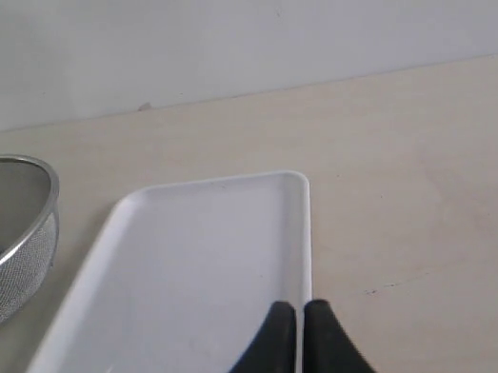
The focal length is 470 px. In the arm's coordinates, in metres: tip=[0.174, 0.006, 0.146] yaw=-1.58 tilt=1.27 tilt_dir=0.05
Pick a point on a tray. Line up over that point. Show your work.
Tray: pixel (191, 286)
Spot straight below the gripper: below the image
Error right in the image: about -0.120 m
Error up in the image: about 0.191 m
Image right, in the arm's axes = (cos(yaw), sin(yaw)) = (cos(-1.58), sin(-1.58)) = (-0.009, -1.000)
Image up, in the arm's axes = (-sin(yaw), cos(yaw)) = (1.000, -0.009)
Move = error right * image right + error up * image up = -0.120 * (-0.009, -1.000) + 0.191 * (1.000, -0.009) = (0.192, 0.118) m
Target = tip + move = (0.174, 0.006) + (0.192, 0.118) = (0.366, 0.124) m
Distance to move = sqrt(0.192^2 + 0.118^2) = 0.225 m
Lined up before moving (within 0.02 m)? 0.225 >= 0.02, so no
